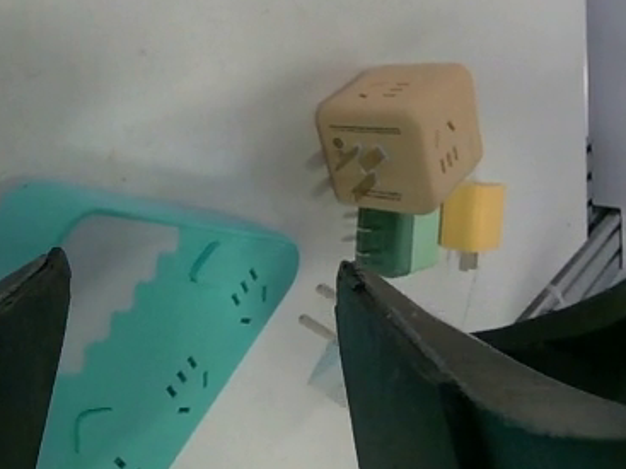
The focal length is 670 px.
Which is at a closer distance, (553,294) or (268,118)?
(268,118)

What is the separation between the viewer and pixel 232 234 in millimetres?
239

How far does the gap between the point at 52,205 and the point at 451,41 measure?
0.314m

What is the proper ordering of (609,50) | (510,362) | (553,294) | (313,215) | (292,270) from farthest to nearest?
(609,50) > (553,294) > (313,215) > (292,270) > (510,362)

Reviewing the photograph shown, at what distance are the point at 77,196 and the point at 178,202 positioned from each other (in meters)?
0.084

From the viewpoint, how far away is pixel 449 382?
0.279ft

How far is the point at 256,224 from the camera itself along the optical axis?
1.011ft

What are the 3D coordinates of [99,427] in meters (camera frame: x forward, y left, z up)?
(0.207, 0.067, -0.061)

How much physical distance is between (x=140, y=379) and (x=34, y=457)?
0.093m

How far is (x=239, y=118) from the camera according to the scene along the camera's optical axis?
289 millimetres

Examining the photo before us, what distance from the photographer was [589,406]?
3.10 inches

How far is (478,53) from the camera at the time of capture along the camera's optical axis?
457 millimetres

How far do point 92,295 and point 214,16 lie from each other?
0.138m

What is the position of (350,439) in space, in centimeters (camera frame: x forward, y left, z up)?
(39.9, -2.1, -11.8)

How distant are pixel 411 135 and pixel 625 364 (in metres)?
0.137

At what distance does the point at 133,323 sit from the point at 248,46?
0.140 metres

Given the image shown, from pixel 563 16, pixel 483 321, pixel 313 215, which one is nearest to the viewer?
pixel 313 215

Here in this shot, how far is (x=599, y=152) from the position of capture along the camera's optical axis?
0.730m

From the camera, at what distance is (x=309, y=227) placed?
340 millimetres

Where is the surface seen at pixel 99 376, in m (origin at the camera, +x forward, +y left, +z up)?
(0.200, 0.065, -0.043)

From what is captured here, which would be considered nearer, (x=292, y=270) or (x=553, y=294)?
(x=292, y=270)

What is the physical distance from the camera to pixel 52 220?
0.177 metres

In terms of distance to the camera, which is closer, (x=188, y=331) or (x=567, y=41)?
(x=188, y=331)
